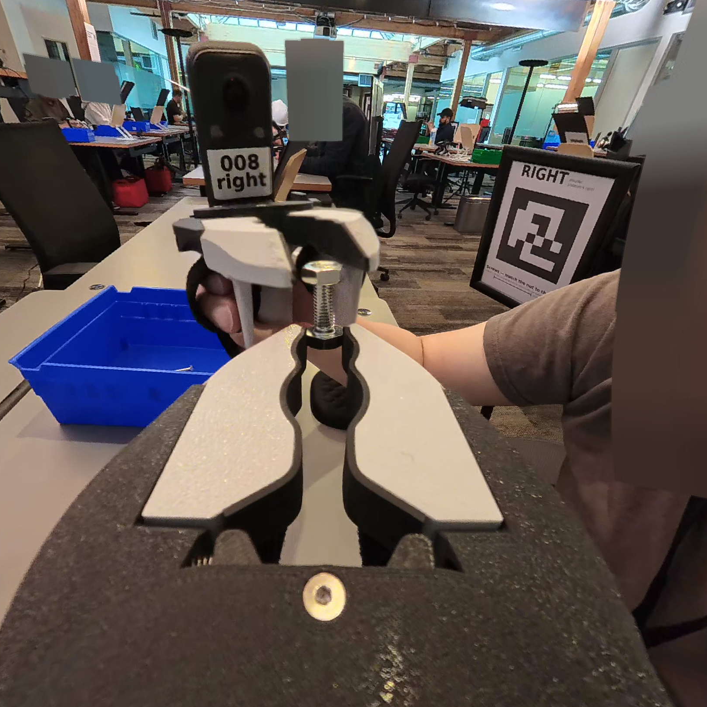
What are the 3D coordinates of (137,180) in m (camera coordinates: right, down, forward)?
(-2.702, -2.155, 4.131)

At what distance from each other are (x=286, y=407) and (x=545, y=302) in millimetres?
366

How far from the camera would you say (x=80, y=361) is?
0.450m

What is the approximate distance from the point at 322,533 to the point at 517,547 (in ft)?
1.057

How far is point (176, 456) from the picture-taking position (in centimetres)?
7.2

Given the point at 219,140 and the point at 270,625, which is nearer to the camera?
the point at 270,625

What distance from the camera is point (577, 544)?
0.064 metres

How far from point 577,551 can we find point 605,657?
0.015 m

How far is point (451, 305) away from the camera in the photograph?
100.37 inches

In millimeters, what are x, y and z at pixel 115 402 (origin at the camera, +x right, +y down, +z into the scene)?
(-280, 57, 389)

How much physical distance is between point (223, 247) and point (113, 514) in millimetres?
98

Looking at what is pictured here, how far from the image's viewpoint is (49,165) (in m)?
1.143

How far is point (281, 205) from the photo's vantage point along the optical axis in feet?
0.643

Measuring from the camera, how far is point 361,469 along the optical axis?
73 millimetres

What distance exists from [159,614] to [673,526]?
37.5cm

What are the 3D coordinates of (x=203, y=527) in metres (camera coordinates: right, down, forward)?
(-0.027, 0.031, 0.060)

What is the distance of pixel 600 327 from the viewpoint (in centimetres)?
33.0

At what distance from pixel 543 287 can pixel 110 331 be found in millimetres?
802

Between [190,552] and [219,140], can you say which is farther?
[219,140]

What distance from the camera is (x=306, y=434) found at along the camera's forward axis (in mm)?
451
